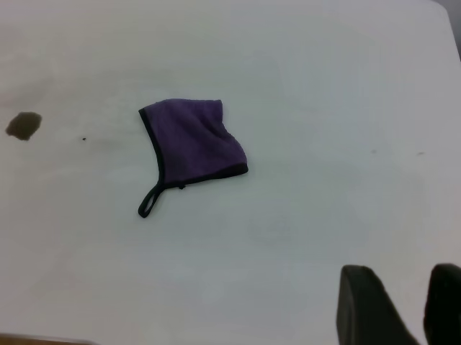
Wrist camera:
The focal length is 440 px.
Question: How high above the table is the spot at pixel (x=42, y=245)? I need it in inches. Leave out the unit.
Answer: 0.0

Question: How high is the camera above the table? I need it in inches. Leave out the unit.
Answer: 18.4

